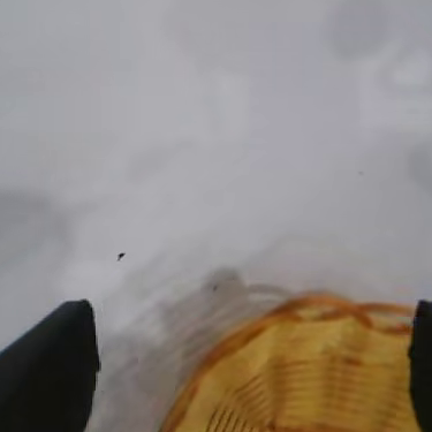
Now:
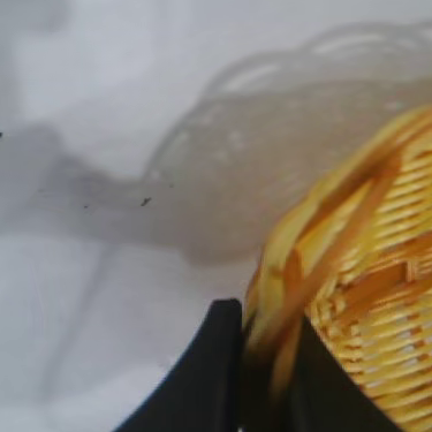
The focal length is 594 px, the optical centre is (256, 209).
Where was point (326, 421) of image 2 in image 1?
on the gripper
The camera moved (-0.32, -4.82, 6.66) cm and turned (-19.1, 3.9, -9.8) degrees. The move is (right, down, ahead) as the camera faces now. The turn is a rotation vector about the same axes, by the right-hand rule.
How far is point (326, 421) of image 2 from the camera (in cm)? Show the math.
Match in image 1: it moves with the camera, so can't triangulate
Depth by eye ≈ 7.8 cm
